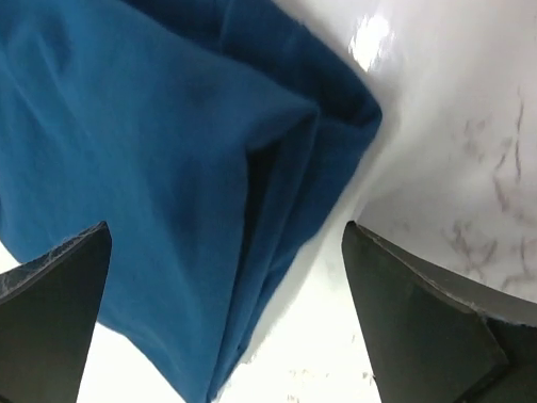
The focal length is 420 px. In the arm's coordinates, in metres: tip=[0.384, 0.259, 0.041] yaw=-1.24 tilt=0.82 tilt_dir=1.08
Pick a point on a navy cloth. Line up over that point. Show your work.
Navy cloth: pixel (171, 110)
Going straight down, the gripper lands at: (226, 236)
Error right in the image ≈ -0.014 m
Error up in the image ≈ 0.045 m
Image right, in the arm's axes = (cos(yaw), sin(yaw)) = (cos(-1.24), sin(-1.24)) = (0.325, -0.946)
Image up, in the arm's axes = (-sin(yaw), cos(yaw)) = (0.946, 0.325)
Move = error right * image right + error up * image up = -0.014 * (0.325, -0.946) + 0.045 * (0.946, 0.325) = (0.038, 0.028) m
Target = tip + move = (0.384, 0.259) + (0.038, 0.028) = (0.422, 0.287) m
Distance to move = sqrt(0.038^2 + 0.028^2) = 0.047 m
Lined up already (within 0.02 m)? 0.047 >= 0.02, so no
